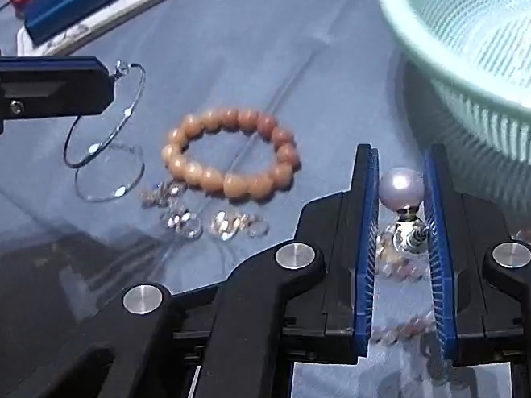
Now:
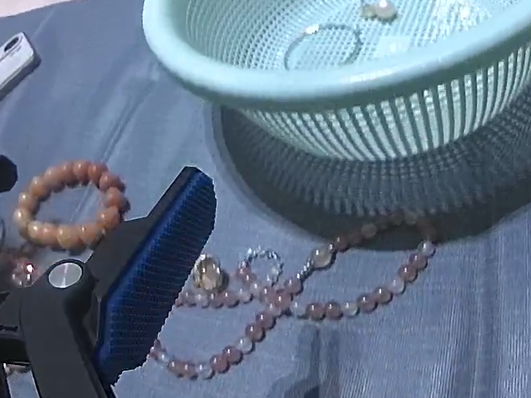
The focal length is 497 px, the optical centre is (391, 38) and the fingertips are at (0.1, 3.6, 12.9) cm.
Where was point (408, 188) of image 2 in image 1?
out of view
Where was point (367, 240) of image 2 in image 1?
out of view
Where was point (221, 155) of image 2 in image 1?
[405, 132]
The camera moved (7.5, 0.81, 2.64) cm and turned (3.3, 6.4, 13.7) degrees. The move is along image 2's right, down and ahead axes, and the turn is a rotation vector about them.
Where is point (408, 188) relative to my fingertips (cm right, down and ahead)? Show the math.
Match in image 1: out of view, so can't triangulate
Depth ≈ 19.7 cm
Right of the camera ≈ 0.7 cm
Down from the camera ≈ 6.1 cm
Offset = (right, down, depth) − fingertips = (0.7, 6.1, 19.7) − (0.1, 3.6, 12.9) = (0.6, 2.5, 6.8) cm
Is that point where the fingertips would close? no
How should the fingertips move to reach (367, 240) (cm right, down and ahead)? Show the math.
Match in image 1: out of view, so can't triangulate
Depth ≈ 18.1 cm
Right of the camera ≈ -0.9 cm
Down from the camera ≈ 7.8 cm
Offset = (right, down, depth) − fingertips = (-0.9, 7.8, 18.1) − (0.1, 3.6, 12.9) = (-1.0, 4.2, 5.2) cm
Is that point where the fingertips would close? no
